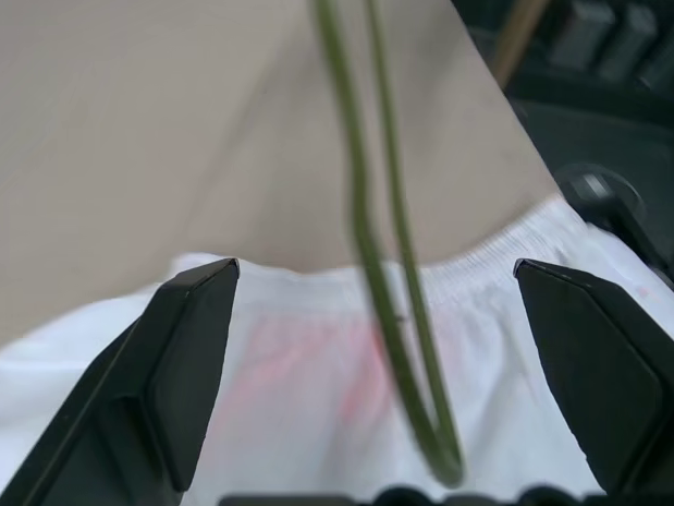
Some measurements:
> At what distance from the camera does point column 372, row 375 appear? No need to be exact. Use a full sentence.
Seen from the camera, point column 372, row 375 lies at a depth of 21 cm.
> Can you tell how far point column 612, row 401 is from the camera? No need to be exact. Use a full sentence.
In this image, the depth of point column 612, row 401 is roughly 7 cm.
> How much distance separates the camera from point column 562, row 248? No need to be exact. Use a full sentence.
Point column 562, row 248 appears at a camera distance of 25 cm.
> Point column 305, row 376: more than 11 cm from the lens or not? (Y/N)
Y.
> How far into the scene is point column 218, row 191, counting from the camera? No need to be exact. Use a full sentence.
Point column 218, row 191 appears at a camera distance of 28 cm.
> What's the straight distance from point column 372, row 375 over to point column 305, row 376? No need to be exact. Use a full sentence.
The direct distance between point column 372, row 375 and point column 305, row 376 works out to 3 cm.
